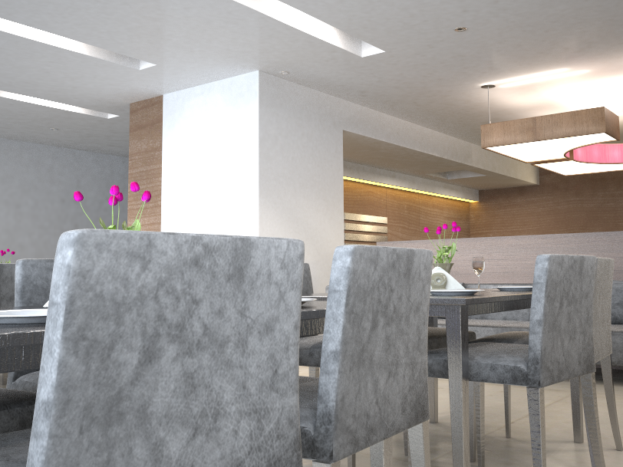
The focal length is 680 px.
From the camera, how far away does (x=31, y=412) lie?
147 cm

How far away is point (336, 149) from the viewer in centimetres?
676

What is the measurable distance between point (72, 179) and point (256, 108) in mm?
4637

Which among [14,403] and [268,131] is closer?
[14,403]

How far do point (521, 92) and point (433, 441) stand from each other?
4.67 m

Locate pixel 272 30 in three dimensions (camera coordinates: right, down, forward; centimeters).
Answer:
(-28, -149, 493)

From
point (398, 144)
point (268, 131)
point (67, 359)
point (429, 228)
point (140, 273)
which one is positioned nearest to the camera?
point (67, 359)

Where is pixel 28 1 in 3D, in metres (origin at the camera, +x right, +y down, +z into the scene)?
(-1.85, -1.51, 4.41)

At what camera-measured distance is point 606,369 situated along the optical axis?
2706 mm

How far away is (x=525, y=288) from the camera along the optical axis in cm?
270

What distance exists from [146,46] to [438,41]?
2.27 metres

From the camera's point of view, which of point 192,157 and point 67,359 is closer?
point 67,359

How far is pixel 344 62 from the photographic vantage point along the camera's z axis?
224 inches

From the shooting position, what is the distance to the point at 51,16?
15.3 ft

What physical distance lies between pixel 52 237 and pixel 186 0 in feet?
19.0

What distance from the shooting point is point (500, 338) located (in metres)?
2.59

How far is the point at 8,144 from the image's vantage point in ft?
29.0

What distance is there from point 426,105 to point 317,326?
601 centimetres

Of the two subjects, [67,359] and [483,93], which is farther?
[483,93]

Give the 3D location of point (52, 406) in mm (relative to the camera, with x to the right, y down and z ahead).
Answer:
(-281, 187, 755)

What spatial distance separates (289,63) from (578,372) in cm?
418

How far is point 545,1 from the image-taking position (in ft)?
14.5

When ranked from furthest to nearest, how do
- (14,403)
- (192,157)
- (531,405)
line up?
1. (192,157)
2. (531,405)
3. (14,403)
